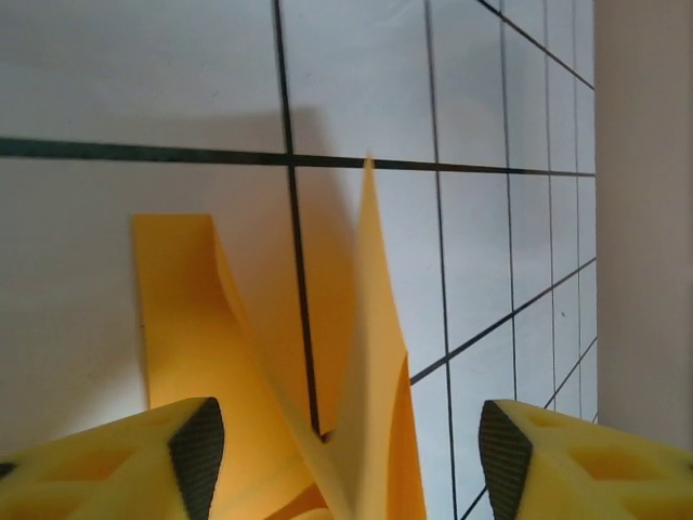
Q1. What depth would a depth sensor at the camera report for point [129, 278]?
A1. 103 mm

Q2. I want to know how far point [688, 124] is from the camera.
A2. 501 mm

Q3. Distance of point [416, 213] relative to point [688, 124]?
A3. 498 mm

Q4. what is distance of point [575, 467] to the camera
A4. 63 mm

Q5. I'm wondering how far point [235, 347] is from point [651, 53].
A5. 624 mm

